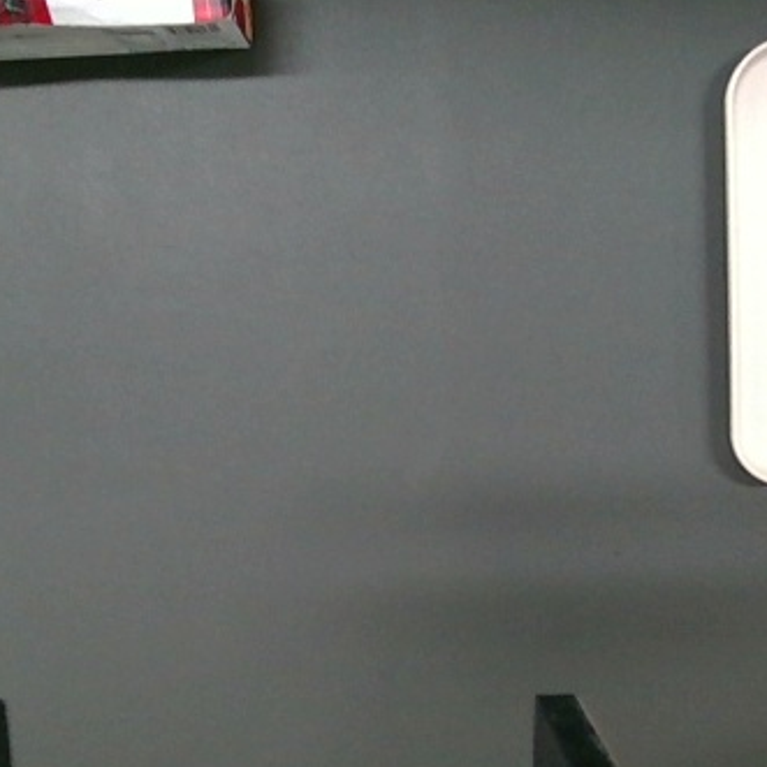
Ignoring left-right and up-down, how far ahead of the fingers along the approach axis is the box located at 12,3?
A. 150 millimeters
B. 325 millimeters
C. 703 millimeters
B
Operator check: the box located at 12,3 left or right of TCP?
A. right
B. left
B
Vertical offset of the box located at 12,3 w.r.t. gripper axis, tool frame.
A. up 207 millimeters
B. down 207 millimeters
A
